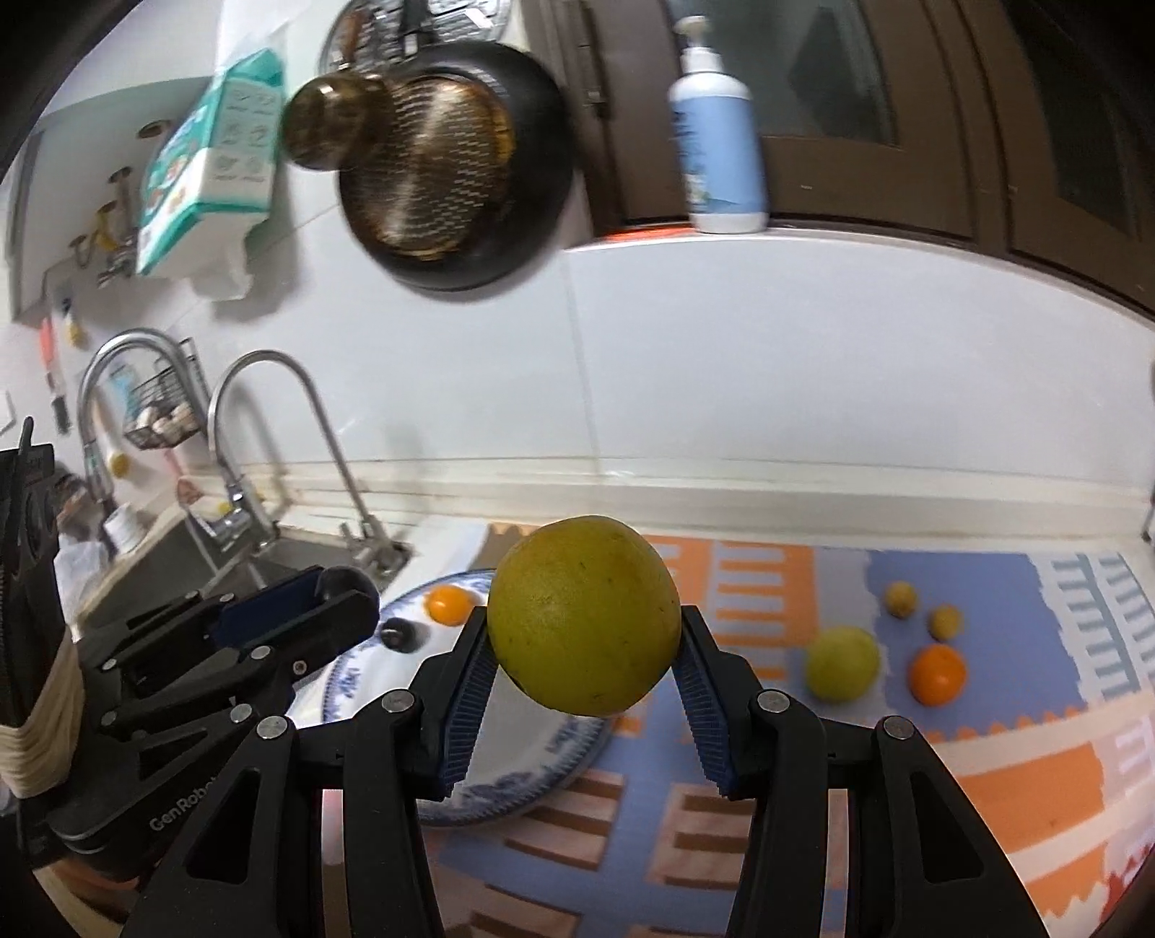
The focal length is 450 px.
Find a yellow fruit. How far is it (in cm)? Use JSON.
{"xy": [900, 600], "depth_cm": 25.0}
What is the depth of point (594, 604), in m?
0.093
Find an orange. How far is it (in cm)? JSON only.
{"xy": [936, 675], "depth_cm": 18.6}
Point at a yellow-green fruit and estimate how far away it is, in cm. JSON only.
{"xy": [583, 617], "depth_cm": 9.2}
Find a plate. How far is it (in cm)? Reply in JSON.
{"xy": [531, 747], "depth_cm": 22.9}
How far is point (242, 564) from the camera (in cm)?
49.0
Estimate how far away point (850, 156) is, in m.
0.235
